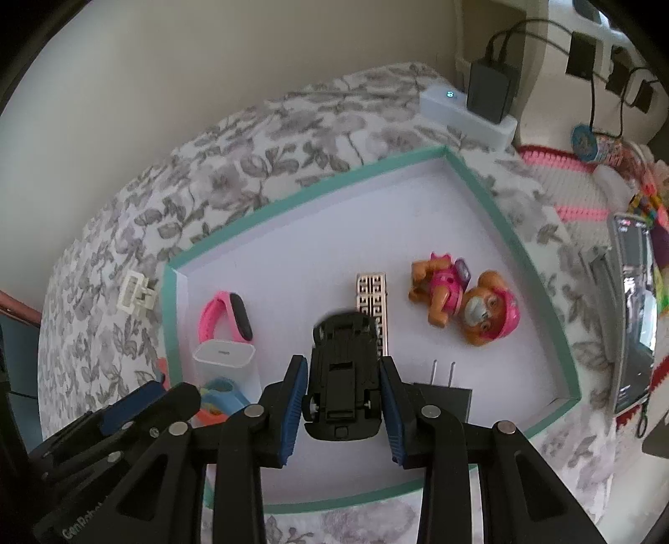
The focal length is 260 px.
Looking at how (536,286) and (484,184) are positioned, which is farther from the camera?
(484,184)

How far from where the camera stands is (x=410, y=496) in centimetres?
13.7

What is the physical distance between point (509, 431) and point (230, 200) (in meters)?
0.313

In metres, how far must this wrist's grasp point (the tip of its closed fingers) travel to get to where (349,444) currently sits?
0.074

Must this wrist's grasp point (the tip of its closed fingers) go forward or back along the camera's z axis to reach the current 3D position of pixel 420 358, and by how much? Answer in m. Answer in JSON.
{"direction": "forward", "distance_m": 0.038}

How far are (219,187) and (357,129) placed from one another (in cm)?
18.1

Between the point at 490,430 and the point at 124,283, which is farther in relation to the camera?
the point at 124,283

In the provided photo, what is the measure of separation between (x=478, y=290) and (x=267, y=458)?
0.468 feet

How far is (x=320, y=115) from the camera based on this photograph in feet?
0.927

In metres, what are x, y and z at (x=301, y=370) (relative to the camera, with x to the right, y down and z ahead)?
(-0.016, 0.033, 0.107)

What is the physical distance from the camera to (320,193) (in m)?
0.208

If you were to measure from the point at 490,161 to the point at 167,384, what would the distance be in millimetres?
381

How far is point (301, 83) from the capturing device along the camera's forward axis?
1.100 feet

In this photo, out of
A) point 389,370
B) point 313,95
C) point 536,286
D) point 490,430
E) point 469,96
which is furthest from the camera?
point 313,95

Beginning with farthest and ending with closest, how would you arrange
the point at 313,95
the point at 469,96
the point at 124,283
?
the point at 313,95
the point at 124,283
the point at 469,96

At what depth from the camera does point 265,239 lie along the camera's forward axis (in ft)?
0.749

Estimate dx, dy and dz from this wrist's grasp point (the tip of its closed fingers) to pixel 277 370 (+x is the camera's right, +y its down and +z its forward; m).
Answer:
(-0.049, 0.021, 0.058)

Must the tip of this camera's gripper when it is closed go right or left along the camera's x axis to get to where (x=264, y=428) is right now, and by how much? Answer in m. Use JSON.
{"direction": "left", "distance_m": 0.025}

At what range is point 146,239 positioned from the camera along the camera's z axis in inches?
11.50

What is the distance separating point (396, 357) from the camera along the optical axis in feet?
0.561

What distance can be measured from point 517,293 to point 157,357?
0.347m

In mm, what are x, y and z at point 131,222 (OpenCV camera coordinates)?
(-333, -115, 300)

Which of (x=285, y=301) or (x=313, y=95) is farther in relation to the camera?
(x=313, y=95)

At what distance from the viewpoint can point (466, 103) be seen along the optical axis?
0.204 metres

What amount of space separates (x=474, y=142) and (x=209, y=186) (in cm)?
32.1

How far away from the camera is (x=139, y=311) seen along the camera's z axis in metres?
0.253

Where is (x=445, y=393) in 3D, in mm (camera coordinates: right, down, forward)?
(62, 57, 132)
